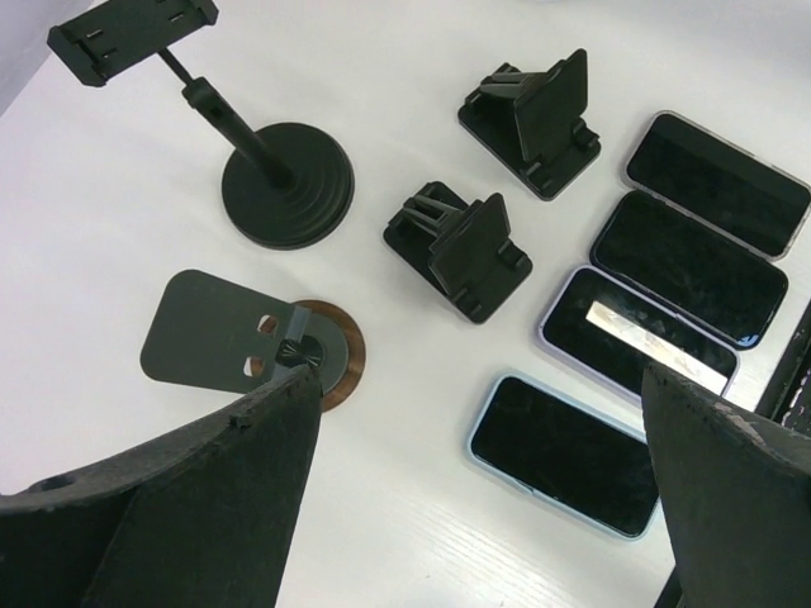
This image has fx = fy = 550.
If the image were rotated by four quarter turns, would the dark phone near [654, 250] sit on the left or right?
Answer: right
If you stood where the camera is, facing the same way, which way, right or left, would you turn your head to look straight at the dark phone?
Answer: right
